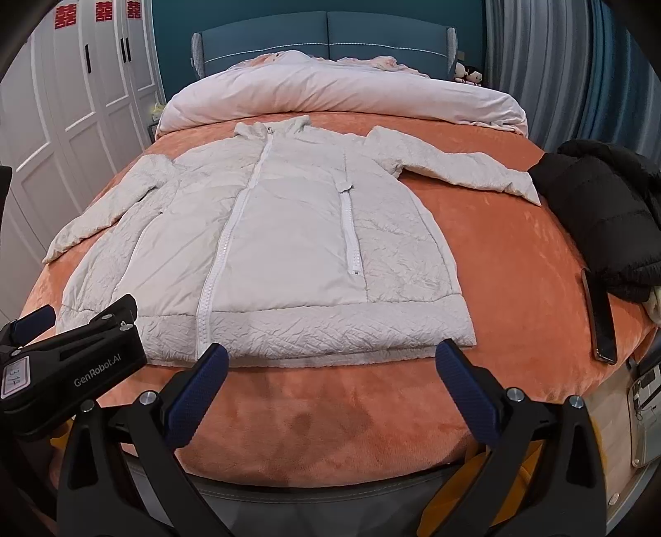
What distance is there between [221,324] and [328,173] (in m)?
0.25

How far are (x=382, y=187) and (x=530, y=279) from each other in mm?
225

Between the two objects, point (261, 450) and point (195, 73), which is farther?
point (195, 73)

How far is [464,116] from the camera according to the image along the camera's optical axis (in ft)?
2.58

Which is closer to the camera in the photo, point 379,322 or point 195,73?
point 379,322

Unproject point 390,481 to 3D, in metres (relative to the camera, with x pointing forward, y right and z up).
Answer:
(0.149, 0.046, -0.168)

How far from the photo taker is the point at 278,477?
137 millimetres

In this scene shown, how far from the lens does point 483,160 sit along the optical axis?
1.327 ft

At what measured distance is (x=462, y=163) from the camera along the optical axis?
40.3 cm

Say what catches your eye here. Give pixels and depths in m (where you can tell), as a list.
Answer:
- dark phone [599,318]
- pale duvet [343,94]: 0.796 m
- orange blanket [516,269]: 0.257 m
- black jacket [603,215]

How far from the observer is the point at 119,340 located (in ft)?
0.24

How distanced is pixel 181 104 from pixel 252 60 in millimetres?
707

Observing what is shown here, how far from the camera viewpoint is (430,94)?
2.473 ft

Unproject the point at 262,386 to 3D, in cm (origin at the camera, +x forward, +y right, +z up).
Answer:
(18.3, -5.5, -9.2)

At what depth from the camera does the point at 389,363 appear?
194mm

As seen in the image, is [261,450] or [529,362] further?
[529,362]

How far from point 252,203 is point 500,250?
0.31 m

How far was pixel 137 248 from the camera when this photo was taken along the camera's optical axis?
0.775 feet
